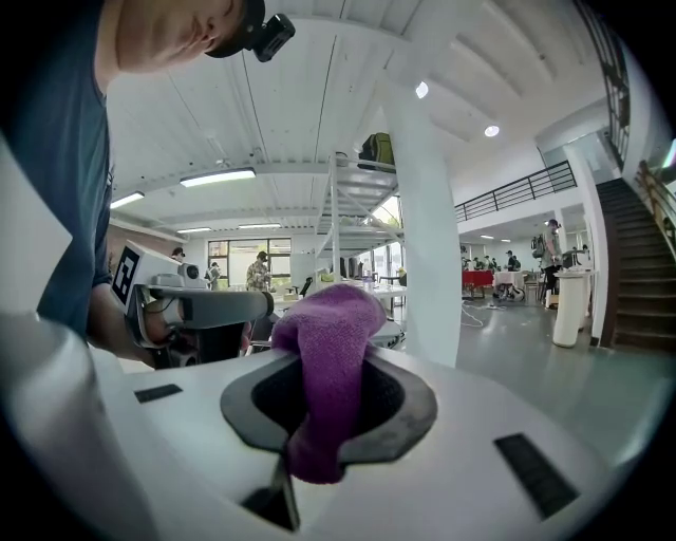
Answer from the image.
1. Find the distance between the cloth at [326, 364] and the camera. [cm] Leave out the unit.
7.3
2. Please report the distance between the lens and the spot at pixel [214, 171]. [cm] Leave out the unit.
161.9
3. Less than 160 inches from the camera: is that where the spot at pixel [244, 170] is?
yes
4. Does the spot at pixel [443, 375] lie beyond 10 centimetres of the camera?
no
